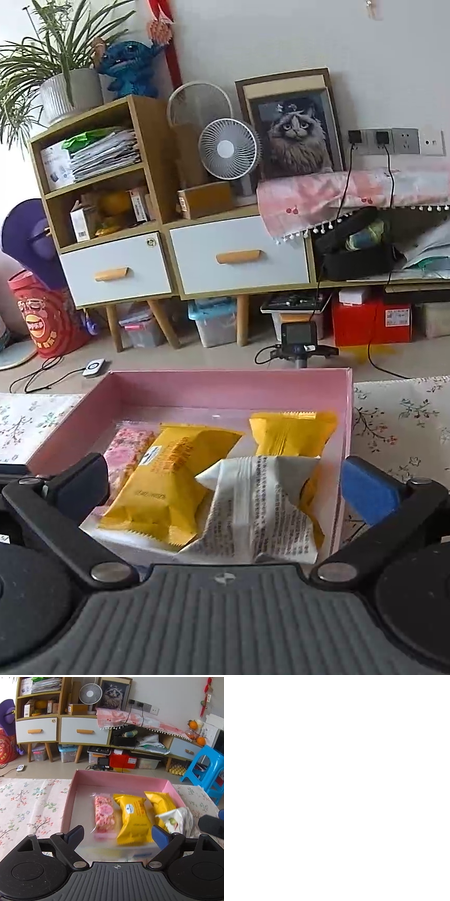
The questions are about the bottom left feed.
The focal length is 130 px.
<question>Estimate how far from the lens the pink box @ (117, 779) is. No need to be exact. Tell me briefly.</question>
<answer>From where the picture was taken, the pink box @ (117, 779) is about 32 centimeters away.</answer>
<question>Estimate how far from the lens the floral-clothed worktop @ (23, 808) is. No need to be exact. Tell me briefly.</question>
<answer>From where the picture was taken, the floral-clothed worktop @ (23, 808) is about 24 centimeters away.</answer>
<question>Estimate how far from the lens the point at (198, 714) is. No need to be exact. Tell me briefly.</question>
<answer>From where the picture was taken, the point at (198, 714) is about 103 centimeters away.</answer>
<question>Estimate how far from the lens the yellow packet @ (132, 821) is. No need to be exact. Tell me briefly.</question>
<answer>From where the picture was taken, the yellow packet @ (132, 821) is about 20 centimeters away.</answer>
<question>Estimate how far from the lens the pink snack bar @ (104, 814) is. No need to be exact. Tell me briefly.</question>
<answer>From where the picture was taken, the pink snack bar @ (104, 814) is about 22 centimeters away.</answer>
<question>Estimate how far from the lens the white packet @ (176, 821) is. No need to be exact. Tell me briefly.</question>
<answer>From where the picture was taken, the white packet @ (176, 821) is about 20 centimeters away.</answer>
